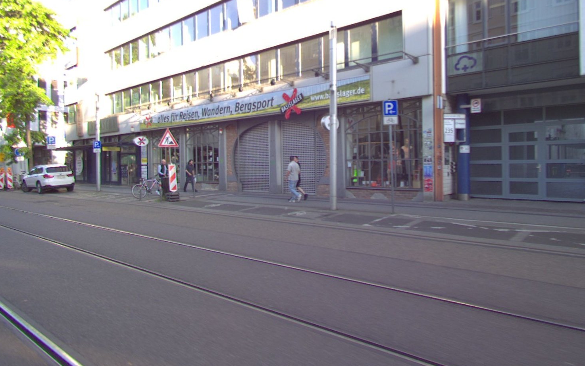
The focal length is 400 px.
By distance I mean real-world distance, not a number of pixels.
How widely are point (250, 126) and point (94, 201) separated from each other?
26.8ft

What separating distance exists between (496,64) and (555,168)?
3.66m

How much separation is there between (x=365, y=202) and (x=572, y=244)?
747 centimetres

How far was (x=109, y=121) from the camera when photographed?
28.2m

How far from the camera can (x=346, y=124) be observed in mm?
16007

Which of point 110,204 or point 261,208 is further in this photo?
point 110,204

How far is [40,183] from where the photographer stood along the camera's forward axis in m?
23.9

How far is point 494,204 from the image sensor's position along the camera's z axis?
40.4ft

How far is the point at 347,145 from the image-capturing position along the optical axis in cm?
1605

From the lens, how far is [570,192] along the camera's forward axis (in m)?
12.3

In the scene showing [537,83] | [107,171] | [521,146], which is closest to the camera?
[537,83]

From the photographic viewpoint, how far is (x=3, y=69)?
27391mm

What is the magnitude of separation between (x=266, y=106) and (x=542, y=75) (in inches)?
421

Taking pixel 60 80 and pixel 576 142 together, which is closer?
pixel 576 142

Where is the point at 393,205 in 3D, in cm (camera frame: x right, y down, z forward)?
(337, 73, 1338)

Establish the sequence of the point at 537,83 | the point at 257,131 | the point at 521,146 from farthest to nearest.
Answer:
the point at 257,131, the point at 521,146, the point at 537,83

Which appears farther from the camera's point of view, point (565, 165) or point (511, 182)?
point (511, 182)

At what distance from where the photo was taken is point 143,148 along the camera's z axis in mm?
26433

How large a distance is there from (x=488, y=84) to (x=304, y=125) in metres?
7.72

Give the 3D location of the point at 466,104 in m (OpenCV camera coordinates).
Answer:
(5.89, -2.59, 13.35)

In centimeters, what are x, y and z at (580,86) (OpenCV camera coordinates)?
(867, -285, 1191)

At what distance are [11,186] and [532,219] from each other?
3143 centimetres

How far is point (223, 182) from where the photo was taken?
832 inches
